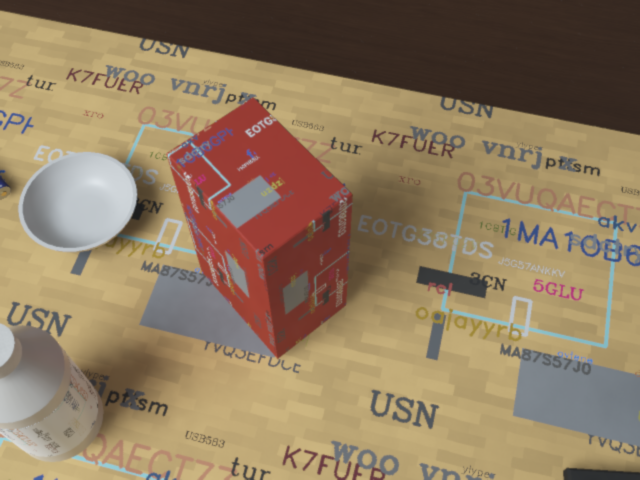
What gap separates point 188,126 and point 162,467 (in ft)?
0.955

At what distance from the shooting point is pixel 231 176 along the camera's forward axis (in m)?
0.464

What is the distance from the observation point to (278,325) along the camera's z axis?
528mm

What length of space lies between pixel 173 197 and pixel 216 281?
0.322 ft

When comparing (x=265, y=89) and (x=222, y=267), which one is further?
(x=265, y=89)

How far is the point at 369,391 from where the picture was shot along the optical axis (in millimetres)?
565

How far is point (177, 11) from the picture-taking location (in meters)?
1.814

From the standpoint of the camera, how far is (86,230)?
0.626 metres

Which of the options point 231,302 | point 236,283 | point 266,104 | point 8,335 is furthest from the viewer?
point 266,104

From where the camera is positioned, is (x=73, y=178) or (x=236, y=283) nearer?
(x=236, y=283)

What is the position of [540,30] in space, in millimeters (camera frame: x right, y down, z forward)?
(499, -474, 1780)

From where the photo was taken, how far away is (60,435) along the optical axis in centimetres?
50.4

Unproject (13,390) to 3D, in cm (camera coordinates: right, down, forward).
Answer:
(-17.5, 8.6, 45.0)

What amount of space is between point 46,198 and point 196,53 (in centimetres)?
19.5

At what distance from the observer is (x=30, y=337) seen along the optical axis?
1.535ft

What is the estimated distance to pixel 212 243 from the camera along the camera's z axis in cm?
51.9

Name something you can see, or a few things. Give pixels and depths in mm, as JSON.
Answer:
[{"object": "bowl", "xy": [77, 202], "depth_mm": 639}]

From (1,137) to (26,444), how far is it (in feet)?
0.961
